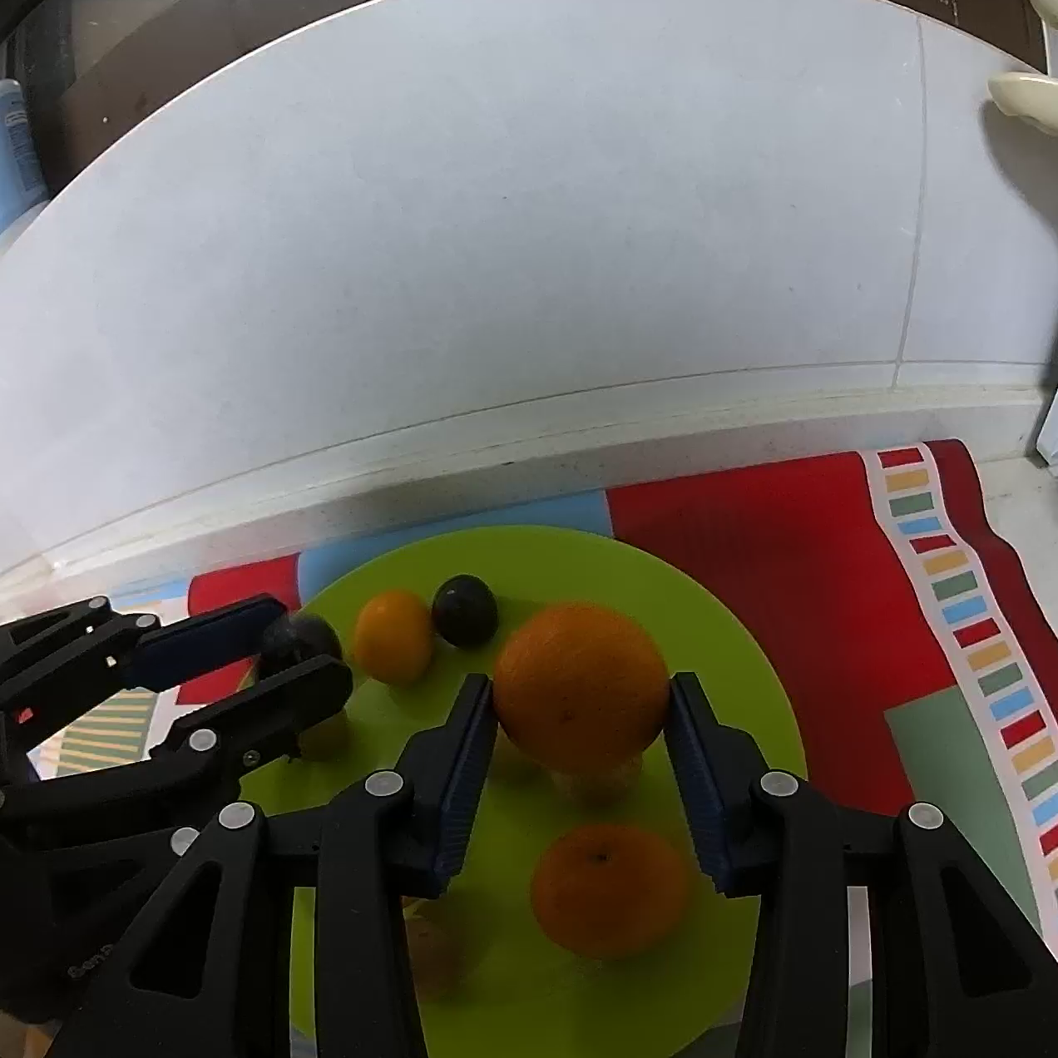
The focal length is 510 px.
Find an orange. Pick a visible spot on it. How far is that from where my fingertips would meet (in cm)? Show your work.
Where the fingertips would meet: pixel (584, 689), depth: about 12.9 cm
Orange: pixel (579, 680), depth: about 10.0 cm
Ahead = object depth - fingertip depth = 10.0 - 12.9 = -2.9 cm
Right of the fingertips: about -0.1 cm
Down from the fingertips: about -1.0 cm
Distance = sqrt(ahead^2 + right^2 + down^2) = sqrt((-2.9)^2 + (-0.1)^2 + (-1.0)^2) = 3.1 cm
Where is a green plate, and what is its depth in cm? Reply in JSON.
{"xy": [510, 976], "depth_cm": 11.4}
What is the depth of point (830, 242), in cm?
16.8
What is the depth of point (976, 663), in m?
0.163
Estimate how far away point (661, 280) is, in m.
0.181
